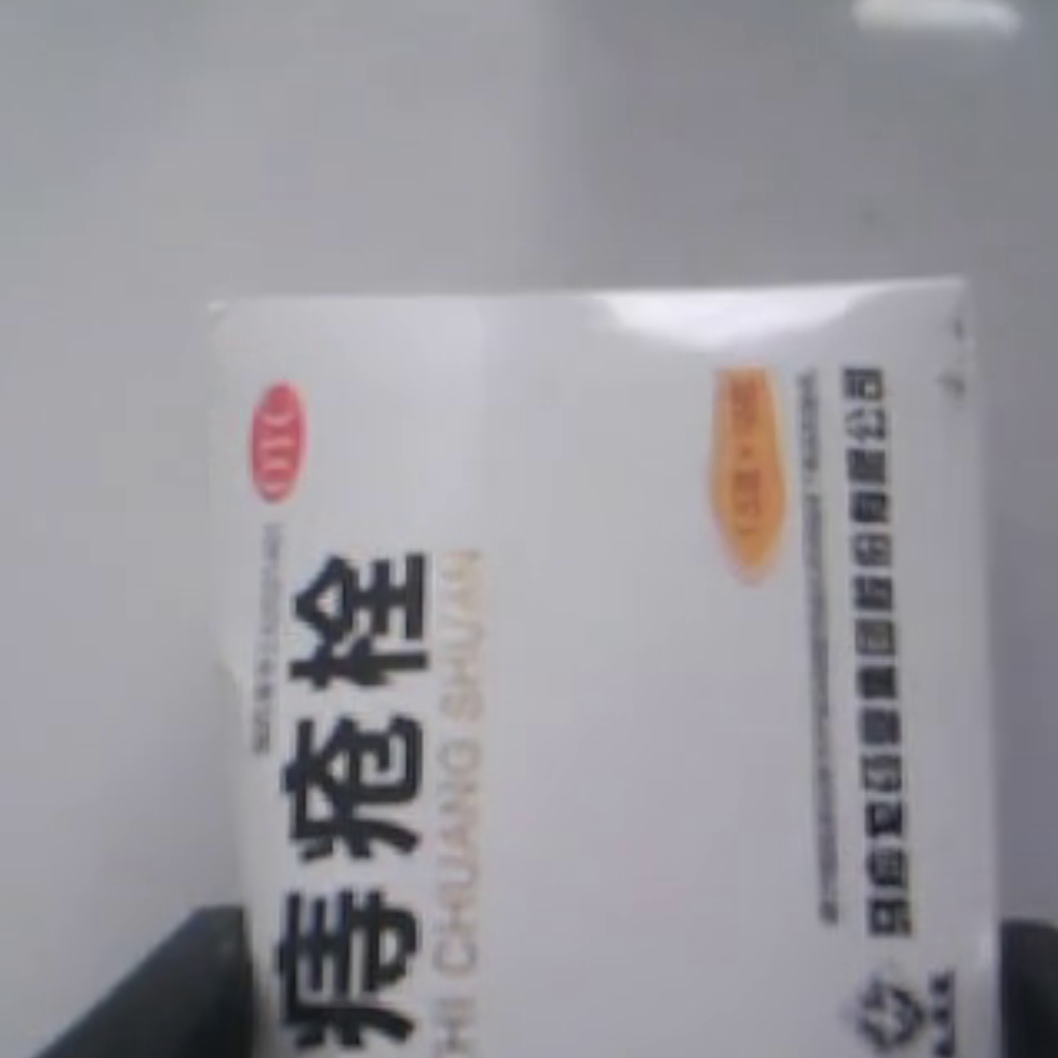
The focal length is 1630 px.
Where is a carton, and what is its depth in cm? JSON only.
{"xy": [617, 876], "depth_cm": 10.2}
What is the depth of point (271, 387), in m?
0.108
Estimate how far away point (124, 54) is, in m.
0.174
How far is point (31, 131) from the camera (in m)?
0.172
